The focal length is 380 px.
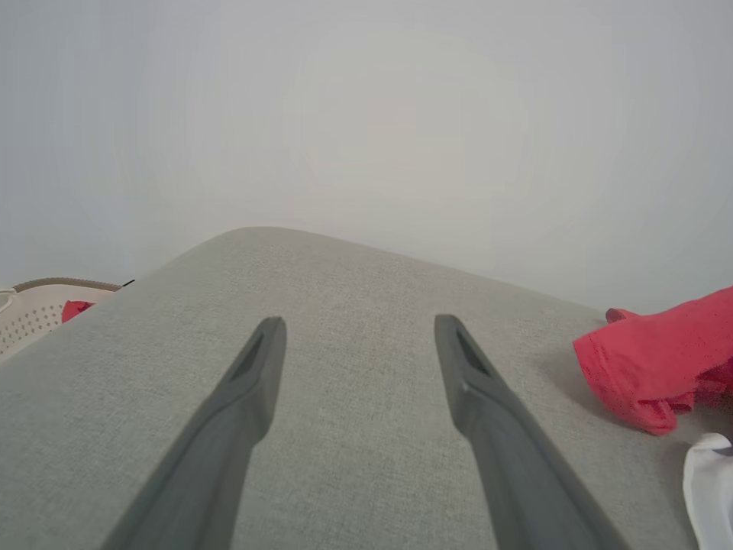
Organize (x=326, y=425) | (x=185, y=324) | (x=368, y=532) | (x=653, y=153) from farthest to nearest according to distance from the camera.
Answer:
(x=653, y=153) → (x=185, y=324) → (x=326, y=425) → (x=368, y=532)

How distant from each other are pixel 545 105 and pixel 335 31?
0.312 metres

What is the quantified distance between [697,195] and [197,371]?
2.241 feet

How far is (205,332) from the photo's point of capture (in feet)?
0.976

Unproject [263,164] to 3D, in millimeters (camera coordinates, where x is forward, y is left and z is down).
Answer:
(624, 173, -186)

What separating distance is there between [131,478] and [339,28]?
55.8cm

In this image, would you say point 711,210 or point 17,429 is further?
point 711,210

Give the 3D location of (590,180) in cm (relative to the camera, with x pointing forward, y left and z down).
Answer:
(54.6, -33.3, -14.0)

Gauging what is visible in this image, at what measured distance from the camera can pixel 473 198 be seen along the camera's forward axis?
59.1cm

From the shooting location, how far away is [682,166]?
51.4 centimetres

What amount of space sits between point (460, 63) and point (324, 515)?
0.541 meters

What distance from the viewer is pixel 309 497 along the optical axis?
201 mm

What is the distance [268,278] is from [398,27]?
0.390 metres

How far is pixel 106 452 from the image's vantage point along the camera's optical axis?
0.689ft

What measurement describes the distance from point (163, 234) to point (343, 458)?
26.18 inches

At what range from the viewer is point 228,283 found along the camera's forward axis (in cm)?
36.2

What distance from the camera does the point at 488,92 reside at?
20.31 inches

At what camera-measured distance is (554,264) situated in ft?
2.030

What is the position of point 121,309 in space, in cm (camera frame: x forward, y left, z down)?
(32.1, 21.2, 3.0)

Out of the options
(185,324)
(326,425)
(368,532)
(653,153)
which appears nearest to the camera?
(368,532)

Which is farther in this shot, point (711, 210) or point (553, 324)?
point (711, 210)

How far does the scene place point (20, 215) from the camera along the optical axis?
601 mm

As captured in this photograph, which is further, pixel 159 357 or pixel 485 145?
pixel 485 145
